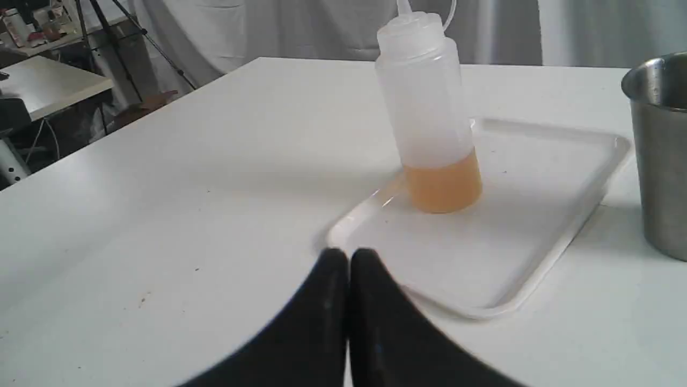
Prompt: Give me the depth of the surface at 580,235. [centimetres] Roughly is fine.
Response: 40 centimetres

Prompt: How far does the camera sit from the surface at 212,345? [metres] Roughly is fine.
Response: 0.38 metres

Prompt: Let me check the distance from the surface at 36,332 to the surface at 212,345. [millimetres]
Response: 190 millimetres

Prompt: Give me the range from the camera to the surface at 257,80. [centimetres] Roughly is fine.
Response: 102 centimetres

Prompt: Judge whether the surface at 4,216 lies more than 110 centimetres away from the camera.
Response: no

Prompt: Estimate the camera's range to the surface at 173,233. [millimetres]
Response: 543 millimetres

